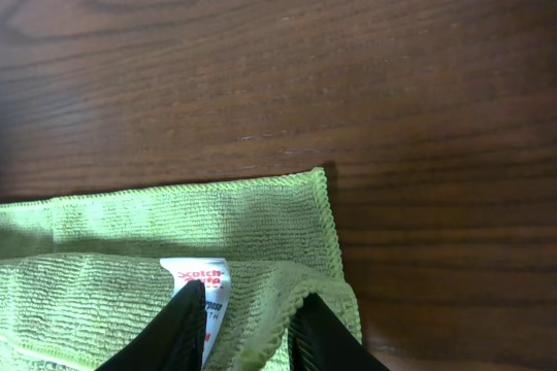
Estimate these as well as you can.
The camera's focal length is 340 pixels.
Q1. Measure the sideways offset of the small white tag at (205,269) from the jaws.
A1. It comes to 1.7 centimeters to the left.

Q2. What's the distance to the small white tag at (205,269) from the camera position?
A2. 13.9 centimeters or so.

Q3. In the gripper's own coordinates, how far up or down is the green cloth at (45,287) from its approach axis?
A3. The gripper should go 4.3 centimeters down.

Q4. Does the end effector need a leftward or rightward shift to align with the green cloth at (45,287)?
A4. Left.

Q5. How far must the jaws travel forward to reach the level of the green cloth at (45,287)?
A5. Looks like 5.5 centimeters.

